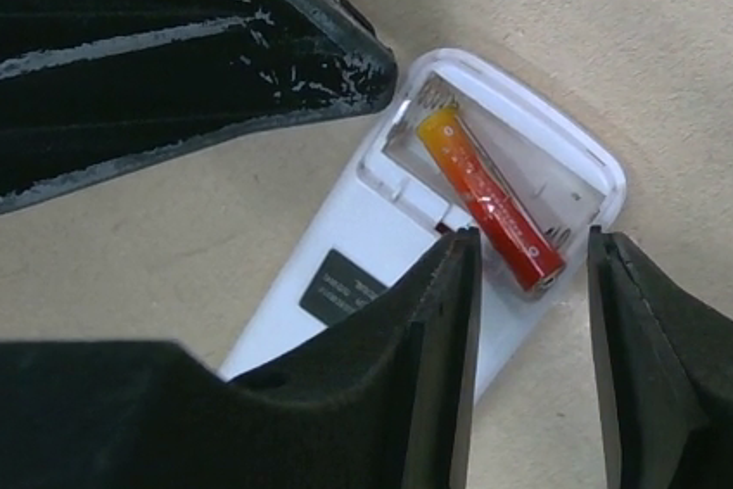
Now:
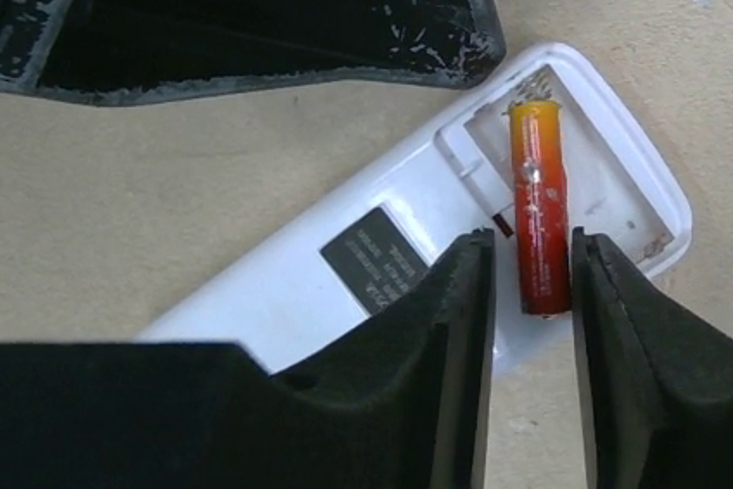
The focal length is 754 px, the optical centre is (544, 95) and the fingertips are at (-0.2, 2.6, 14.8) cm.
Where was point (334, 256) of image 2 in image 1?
[312, 305]
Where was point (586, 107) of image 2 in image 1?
[482, 100]
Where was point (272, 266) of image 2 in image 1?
[265, 330]
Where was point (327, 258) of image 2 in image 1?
[307, 309]
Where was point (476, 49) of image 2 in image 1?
[359, 70]
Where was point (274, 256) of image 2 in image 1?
[264, 321]
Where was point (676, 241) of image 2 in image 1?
[608, 198]
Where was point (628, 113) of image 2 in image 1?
[530, 92]
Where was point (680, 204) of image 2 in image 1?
[604, 163]
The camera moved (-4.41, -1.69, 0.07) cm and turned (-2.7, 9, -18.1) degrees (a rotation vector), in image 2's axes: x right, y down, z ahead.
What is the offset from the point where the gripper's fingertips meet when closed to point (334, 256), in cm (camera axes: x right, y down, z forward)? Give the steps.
Same point in image 1: (312, 305)
Lens distortion: small
With the camera's turn undone = (312, 305) rotated by (2.7, -9, 18.1) degrees = (126, 175)
Shift in x = 126 − 334 = -208 px
Pixels from centre = 126 − 544 = -418 px
Depth = (focal length × move right − pixels from centre × move ahead) ÷ shift = (754 × (-4.41) − (-418) × 0.07) ÷ (-208) = (-3325.14 − (-29.26)) ÷ (-208) = -3295.88 ÷ (-208) = 15.8 cm
Right of the camera = (x − centre x) × depth ÷ focal length = (334 − 544) × 15.8 ÷ 754 = -4.4 cm
Down from the camera = (y − centre y) × depth ÷ focal length = (256 − 95) × 15.8 ÷ 754 = 3.4 cm
Offset = (right, down, depth) − fingertips = (-4.4, 3.4, 15.8) − (-0.2, 2.6, 14.8) = (-4.2, 0.8, 1.0) cm
Would closing now pinch that exact spot? maybe
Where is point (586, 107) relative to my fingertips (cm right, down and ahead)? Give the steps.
Same point in image 1: (482, 100)
Lens distortion: small
With the camera's turn undone = (482, 100) rotated by (2.7, -9, 18.1) degrees = (369, 26)
Shift in x = 369 − 586 = -217 px
Pixels from centre = 369 − 544 = -175 px
Depth = (focal length × move right − pixels from centre × move ahead) ÷ shift = (754 × (-4.41) − (-175) × 0.07) ÷ (-217) = (-3325.14 − (-12.25)) ÷ (-217) = -3312.89 ÷ (-217) = 15.3 cm
Right of the camera = (x − centre x) × depth ÷ focal length = (586 − 544) × 15.3 ÷ 754 = 0.9 cm
Down from the camera = (y − centre y) × depth ÷ focal length = (107 − 95) × 15.3 ÷ 754 = 0.2 cm
Offset = (right, down, depth) − fingertips = (0.9, 0.2, 15.3) − (-0.2, 2.6, 14.8) = (1.1, -2.4, 0.5) cm
Would closing now pinch that exact spot? no
